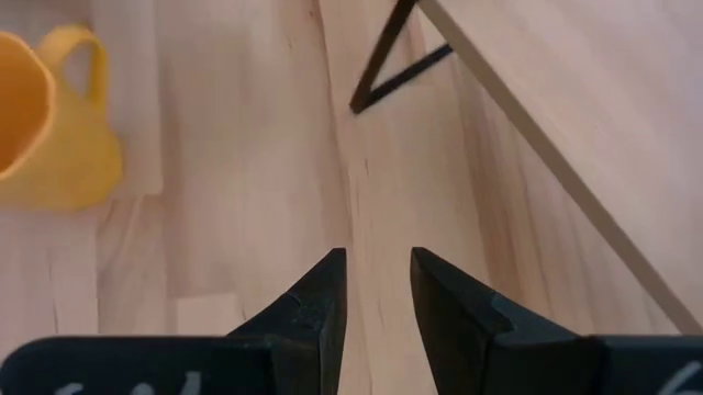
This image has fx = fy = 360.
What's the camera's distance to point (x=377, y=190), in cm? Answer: Approximately 30 cm.
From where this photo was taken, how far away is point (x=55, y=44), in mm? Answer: Its depth is about 196 mm.
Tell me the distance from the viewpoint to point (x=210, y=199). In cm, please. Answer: Maybe 27 cm.
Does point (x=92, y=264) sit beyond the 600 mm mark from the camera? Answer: No
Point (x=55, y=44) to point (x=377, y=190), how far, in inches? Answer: 9 in
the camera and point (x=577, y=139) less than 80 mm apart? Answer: No
